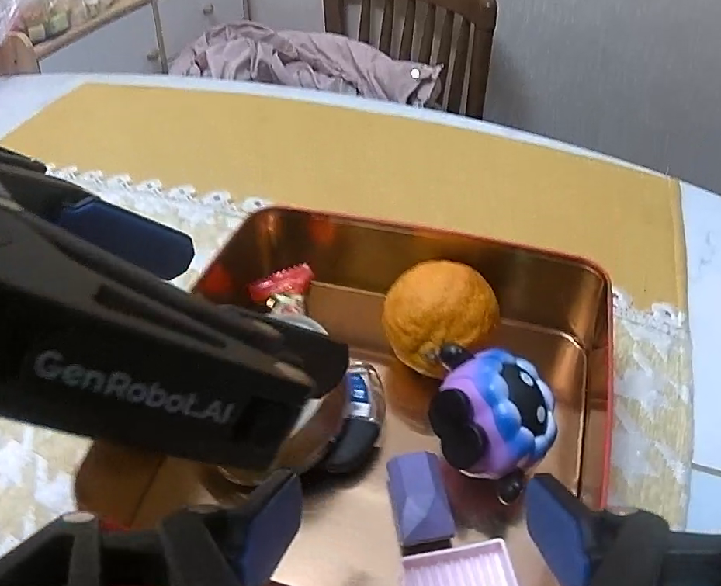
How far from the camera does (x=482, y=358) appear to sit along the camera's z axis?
8.65 inches

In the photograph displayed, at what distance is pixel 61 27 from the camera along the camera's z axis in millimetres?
783

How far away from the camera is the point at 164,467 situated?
0.244 meters

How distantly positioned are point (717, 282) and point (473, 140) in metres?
0.226

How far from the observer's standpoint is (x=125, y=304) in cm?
8.7

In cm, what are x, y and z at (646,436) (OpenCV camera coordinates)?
(13.9, 6.9, 25.2)

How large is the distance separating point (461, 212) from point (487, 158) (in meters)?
0.079

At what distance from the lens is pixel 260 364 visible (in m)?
0.093

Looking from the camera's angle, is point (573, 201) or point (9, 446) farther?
point (573, 201)

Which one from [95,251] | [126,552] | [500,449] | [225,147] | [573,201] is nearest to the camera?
[126,552]

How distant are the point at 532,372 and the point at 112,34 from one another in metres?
0.944

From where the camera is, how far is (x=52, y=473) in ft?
0.829

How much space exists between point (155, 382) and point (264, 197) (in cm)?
34.2

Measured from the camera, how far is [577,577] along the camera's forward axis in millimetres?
86

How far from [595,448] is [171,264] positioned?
6.77 inches

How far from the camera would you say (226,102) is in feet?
1.773

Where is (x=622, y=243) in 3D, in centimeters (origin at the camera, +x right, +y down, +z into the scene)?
(17.6, -3.7, 36.2)

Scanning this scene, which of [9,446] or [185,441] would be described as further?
[9,446]

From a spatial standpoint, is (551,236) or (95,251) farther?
(551,236)

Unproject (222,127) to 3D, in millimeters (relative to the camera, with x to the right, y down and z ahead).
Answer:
(-126, -151, 501)

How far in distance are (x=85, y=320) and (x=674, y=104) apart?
1.180 metres

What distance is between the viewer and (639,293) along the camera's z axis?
326 millimetres

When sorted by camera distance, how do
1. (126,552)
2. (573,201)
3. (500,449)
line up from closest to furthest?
(126,552)
(500,449)
(573,201)
